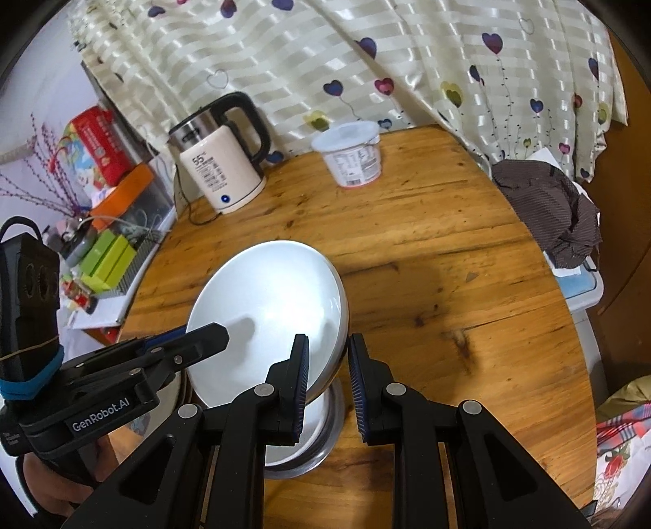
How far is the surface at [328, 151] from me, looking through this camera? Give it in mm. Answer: 358mm.
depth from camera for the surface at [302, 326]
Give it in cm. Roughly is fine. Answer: 16cm.
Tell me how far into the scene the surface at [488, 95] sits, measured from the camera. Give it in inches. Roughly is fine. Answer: 17in.
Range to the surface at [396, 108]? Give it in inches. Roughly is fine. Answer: 20in.
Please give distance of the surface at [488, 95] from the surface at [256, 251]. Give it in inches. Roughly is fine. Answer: 29in.
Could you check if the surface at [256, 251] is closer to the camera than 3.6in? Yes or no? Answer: No.
